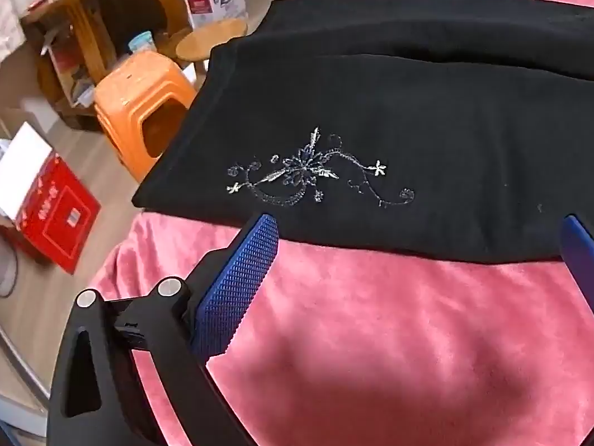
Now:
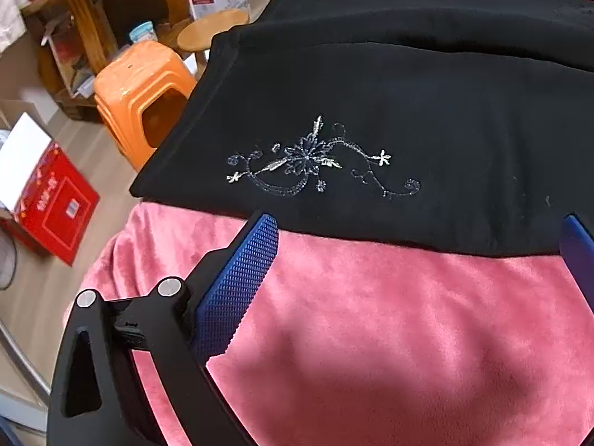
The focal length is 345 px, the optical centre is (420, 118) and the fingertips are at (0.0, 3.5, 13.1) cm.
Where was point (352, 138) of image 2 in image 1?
[348, 149]
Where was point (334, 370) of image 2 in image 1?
[332, 372]
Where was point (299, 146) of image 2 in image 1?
[297, 157]
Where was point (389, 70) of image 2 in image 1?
[385, 81]
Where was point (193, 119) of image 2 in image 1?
[193, 130]
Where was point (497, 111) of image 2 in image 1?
[491, 120]
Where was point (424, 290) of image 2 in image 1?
[418, 295]
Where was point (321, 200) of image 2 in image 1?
[319, 210]
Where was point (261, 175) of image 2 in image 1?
[260, 185]
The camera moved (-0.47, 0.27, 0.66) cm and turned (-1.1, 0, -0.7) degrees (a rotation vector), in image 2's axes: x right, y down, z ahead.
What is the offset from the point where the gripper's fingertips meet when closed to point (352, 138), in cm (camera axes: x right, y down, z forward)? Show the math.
In image 1: (348, 149)
Lens distortion: small
Without the rotation = (348, 149) rotated by (1.1, 0, 0.7) degrees = (348, 141)
Shift in x = 348 − 352 = -4 px, too small to triangulate
Depth by eye ≈ 26.9 cm
Right of the camera = (x − centre x) × depth / focal length = (352 − 420) × 26.9 / 345 = -5.3 cm
Down from the camera = (y − centre y) × depth / focal length = (138 − 118) × 26.9 / 345 = 1.6 cm
Offset = (right, down, depth) − fingertips = (-5.3, 1.6, 26.9) − (0.0, 3.5, 13.1) = (-5.3, -1.9, 13.8) cm
If I closed now, would that point be between the fingertips? no
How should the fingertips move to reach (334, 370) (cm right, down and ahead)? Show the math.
In image 1: (332, 372)
Lens distortion: too large to triangulate
Depth by eye ≈ 16.2 cm
Right of the camera ≈ -5.2 cm
Down from the camera ≈ 15.1 cm
Offset = (right, down, depth) − fingertips = (-5.2, 15.1, 16.2) − (0.0, 3.5, 13.1) = (-5.2, 11.6, 3.1) cm
If I closed now, would that point be between the fingertips? no
